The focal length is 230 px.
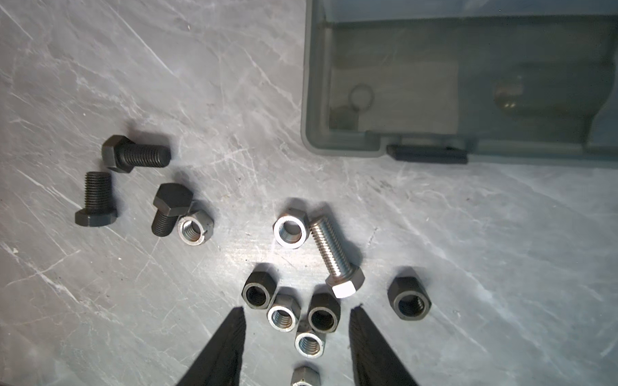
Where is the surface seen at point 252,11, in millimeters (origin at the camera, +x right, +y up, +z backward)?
(-36, 107, -142)

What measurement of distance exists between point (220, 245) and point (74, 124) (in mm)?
155

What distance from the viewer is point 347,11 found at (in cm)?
13.2

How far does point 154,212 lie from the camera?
0.625 feet

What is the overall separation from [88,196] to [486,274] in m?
0.30

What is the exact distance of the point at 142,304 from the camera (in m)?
0.22

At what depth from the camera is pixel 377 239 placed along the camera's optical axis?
0.17 m

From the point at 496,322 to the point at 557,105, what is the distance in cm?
13.4

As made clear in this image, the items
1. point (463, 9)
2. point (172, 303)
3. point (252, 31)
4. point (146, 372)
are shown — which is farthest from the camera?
point (146, 372)

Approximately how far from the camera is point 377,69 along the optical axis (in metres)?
0.14

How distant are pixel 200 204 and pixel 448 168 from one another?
18.0 centimetres

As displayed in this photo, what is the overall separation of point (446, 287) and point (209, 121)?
202 millimetres

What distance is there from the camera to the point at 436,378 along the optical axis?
18.7cm

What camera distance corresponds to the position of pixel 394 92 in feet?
0.46

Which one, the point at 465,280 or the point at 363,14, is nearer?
the point at 363,14

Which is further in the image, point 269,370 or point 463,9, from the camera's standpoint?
point 269,370

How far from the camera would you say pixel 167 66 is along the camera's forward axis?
0.519 feet

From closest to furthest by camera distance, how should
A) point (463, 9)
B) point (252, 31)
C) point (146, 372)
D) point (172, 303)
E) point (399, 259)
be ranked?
point (463, 9) < point (252, 31) < point (399, 259) < point (172, 303) < point (146, 372)

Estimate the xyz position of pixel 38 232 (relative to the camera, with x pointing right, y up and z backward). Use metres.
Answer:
(-0.272, -0.037, -0.218)

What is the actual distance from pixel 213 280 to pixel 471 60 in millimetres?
232

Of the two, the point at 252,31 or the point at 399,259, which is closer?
the point at 252,31

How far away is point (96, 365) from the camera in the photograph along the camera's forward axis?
254 mm

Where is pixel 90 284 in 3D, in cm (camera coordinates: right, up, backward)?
(-22.2, -8.6, -22.3)
